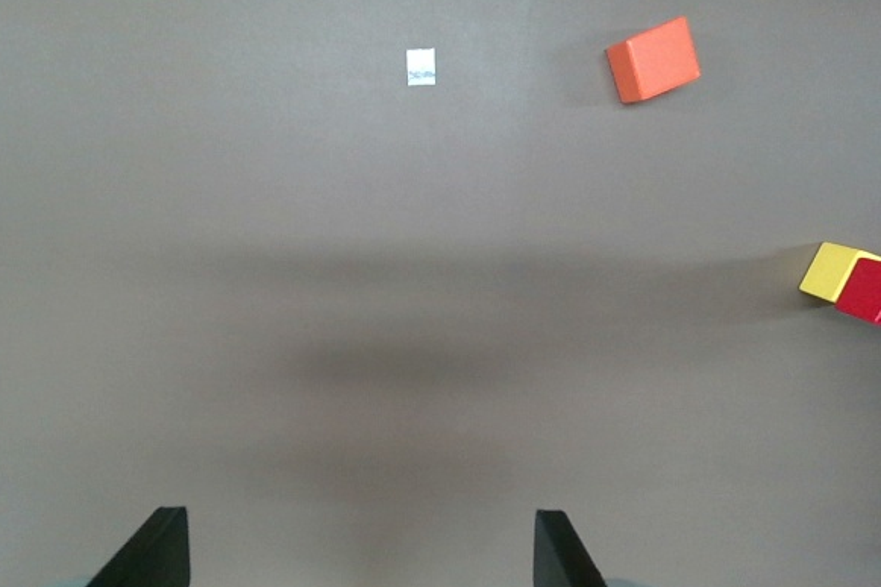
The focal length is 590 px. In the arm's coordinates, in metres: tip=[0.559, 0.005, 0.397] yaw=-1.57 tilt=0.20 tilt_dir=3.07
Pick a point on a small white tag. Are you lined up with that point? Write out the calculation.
Small white tag: at (422, 65)
Where the gripper would land: (394, 245)
Offset right in the image ≈ 0.027 m
Offset up in the image ≈ 0.157 m
Image right, in the arm's axes = (cos(yaw), sin(yaw)) = (cos(-1.57), sin(-1.57)) = (0.001, -1.000)
Image up, in the arm's axes = (-sin(yaw), cos(yaw)) = (1.000, 0.001)
Move = offset right * image right + offset up * image up = 0.027 * (0.001, -1.000) + 0.157 * (1.000, 0.001) = (0.157, -0.027) m
New position = tip + move = (0.559, 0.005) + (0.157, -0.027) = (0.716, -0.022) m
Length of the move = sqrt(0.157^2 + (-0.027)^2) = 0.159 m
Lined up (within 0.02 m)? 0.159 >= 0.02, so no
